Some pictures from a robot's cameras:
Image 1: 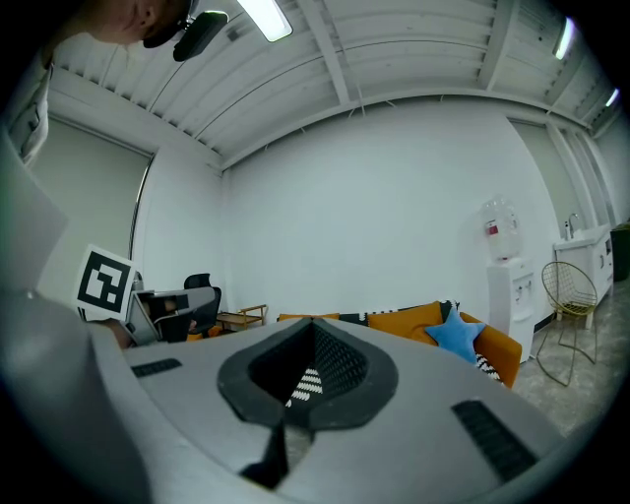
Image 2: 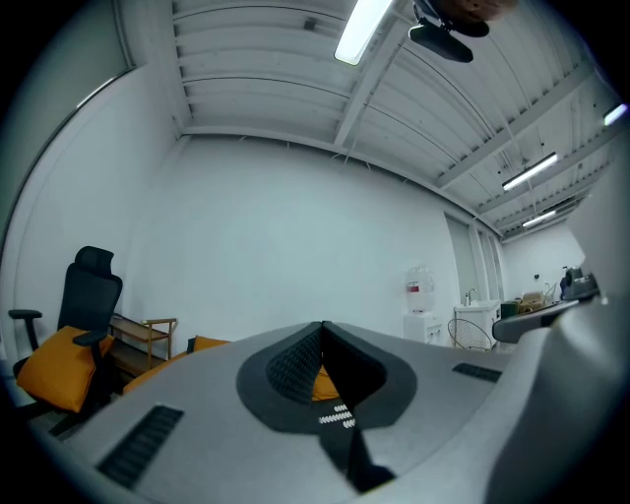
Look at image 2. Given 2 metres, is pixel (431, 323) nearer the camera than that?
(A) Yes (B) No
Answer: (A)
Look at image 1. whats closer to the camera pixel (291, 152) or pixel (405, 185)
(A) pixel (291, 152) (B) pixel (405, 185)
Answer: (B)
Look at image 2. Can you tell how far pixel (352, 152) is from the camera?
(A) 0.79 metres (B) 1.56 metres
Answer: (B)
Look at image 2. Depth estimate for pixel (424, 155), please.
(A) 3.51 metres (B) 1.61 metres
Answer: (B)
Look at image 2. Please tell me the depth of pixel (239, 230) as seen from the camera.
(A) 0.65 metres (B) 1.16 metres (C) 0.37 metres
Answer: (B)
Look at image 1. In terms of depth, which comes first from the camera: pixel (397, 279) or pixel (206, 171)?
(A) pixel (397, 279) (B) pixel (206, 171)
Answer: (A)
